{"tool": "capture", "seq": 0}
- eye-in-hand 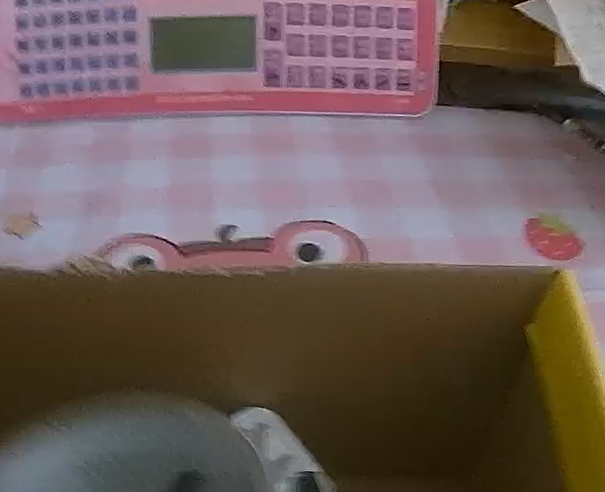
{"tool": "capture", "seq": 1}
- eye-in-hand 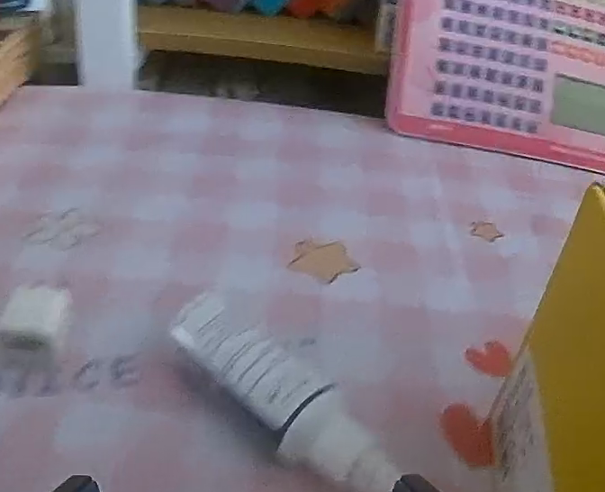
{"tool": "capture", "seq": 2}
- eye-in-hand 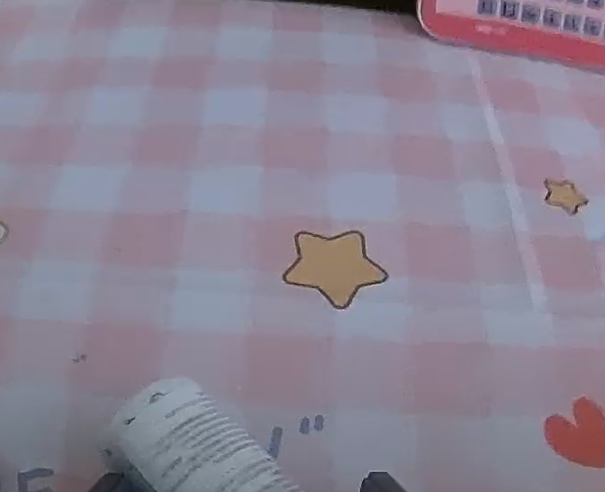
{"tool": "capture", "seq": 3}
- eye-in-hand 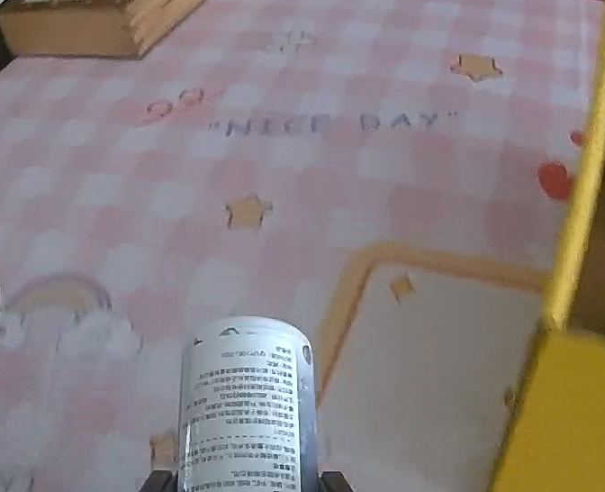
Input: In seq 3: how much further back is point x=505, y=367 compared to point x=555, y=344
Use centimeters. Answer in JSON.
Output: {"answer_cm": 12.9}
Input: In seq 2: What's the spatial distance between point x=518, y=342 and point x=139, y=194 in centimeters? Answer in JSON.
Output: {"answer_cm": 15.0}
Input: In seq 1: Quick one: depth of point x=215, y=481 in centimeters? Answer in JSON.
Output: {"answer_cm": 23.9}
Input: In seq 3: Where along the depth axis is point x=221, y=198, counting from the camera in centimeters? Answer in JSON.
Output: {"answer_cm": 37.9}
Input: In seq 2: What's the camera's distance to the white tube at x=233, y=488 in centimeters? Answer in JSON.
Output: {"answer_cm": 14.3}
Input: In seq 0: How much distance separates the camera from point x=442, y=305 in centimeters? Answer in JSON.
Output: {"answer_cm": 19.0}
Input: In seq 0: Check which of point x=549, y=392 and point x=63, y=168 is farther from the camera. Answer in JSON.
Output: {"answer": "point x=63, y=168"}
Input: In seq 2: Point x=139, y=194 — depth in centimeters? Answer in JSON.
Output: {"answer_cm": 25.3}
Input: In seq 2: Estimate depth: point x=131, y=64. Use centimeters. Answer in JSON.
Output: {"answer_cm": 31.2}
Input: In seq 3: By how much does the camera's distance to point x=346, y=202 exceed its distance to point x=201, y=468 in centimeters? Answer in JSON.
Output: {"answer_cm": 24.2}
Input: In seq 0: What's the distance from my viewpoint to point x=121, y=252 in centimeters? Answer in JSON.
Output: {"answer_cm": 35.1}
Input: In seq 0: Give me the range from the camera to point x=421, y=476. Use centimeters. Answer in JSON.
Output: {"answer_cm": 25.2}
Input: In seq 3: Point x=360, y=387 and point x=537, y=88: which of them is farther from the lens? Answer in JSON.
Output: {"answer": "point x=537, y=88"}
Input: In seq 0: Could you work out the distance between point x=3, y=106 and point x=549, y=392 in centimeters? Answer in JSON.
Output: {"answer_cm": 40.1}
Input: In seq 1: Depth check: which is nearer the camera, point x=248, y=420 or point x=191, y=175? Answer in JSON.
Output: {"answer": "point x=248, y=420"}
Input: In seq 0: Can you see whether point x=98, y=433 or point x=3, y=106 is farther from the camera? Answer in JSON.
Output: {"answer": "point x=3, y=106"}
